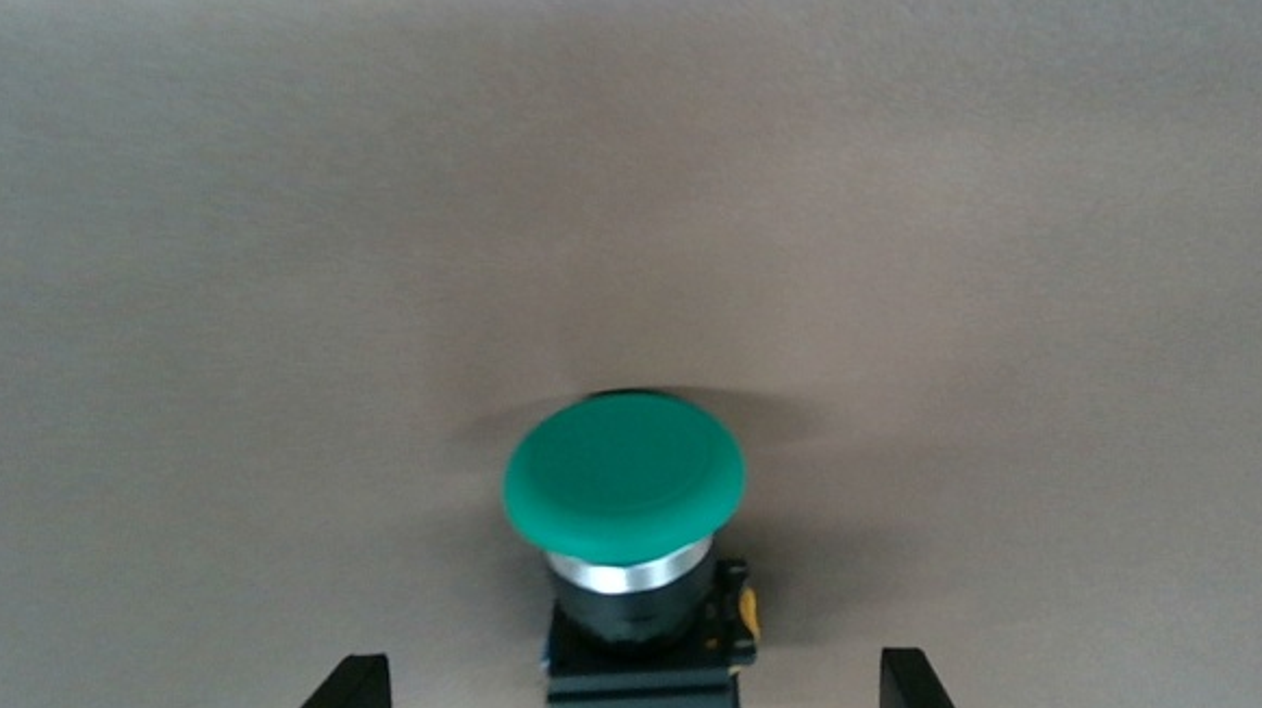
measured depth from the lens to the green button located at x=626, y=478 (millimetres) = 132
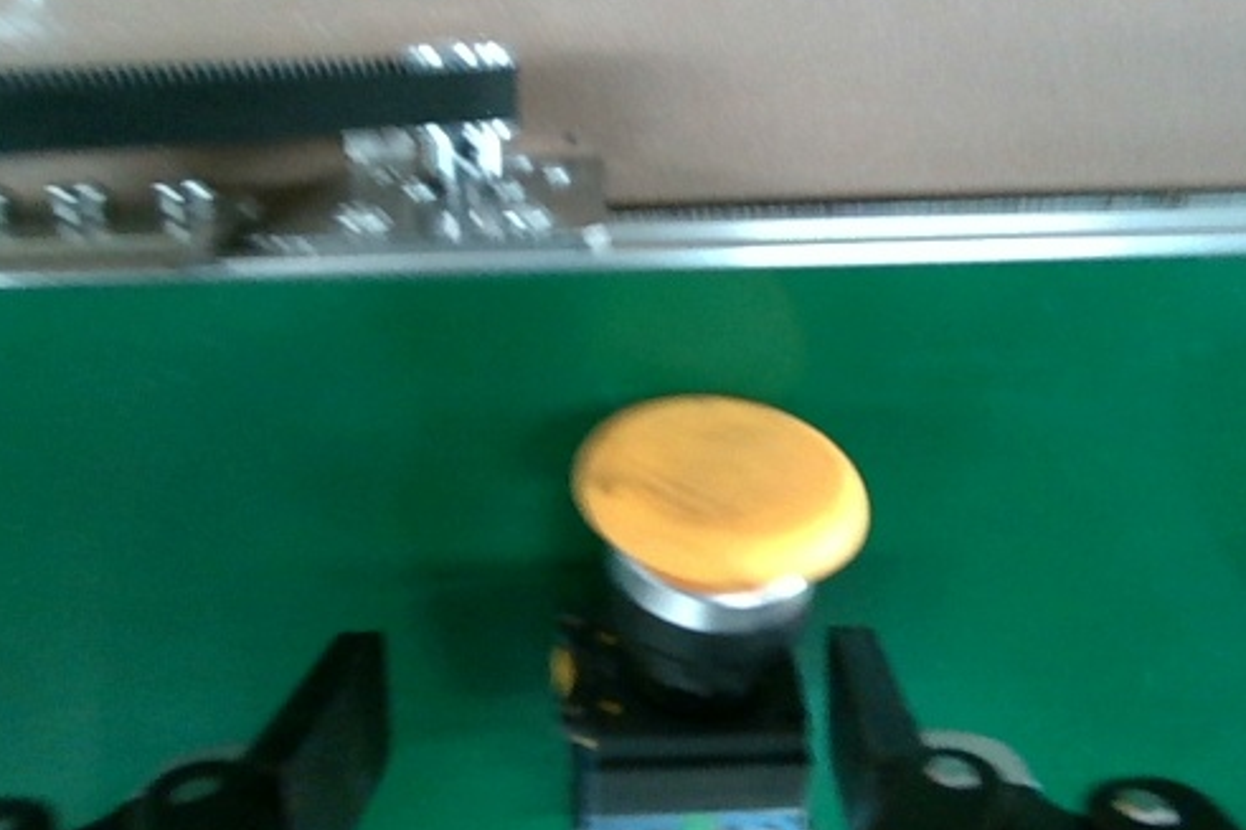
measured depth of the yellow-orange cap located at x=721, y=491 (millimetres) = 138
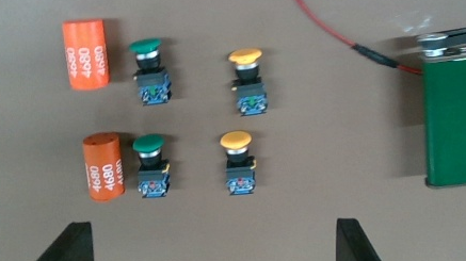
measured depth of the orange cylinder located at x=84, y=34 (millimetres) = 482
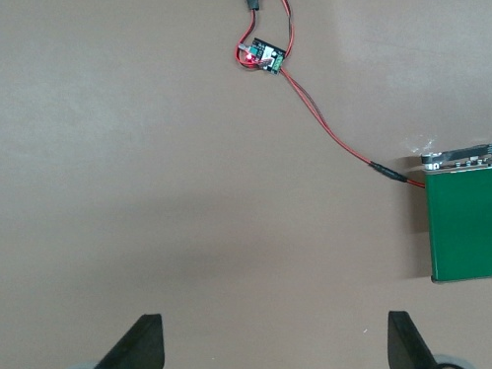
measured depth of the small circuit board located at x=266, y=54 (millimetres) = 538
